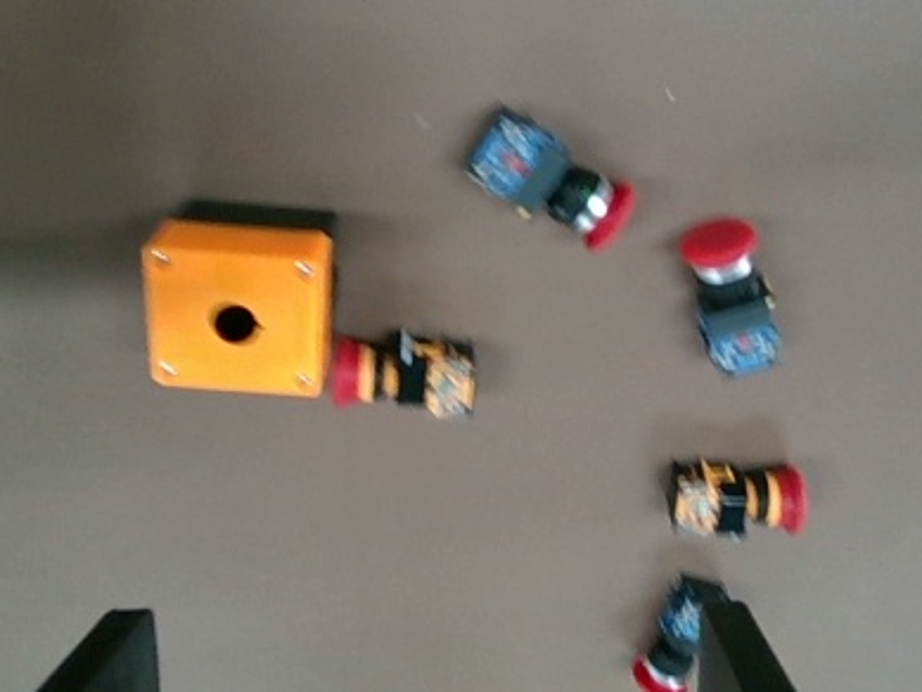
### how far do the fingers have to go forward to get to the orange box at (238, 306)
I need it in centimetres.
Around 26.6 centimetres

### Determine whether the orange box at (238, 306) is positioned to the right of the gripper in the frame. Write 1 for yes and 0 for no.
0

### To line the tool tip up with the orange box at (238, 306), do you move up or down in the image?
Up

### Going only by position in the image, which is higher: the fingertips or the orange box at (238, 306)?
The orange box at (238, 306)

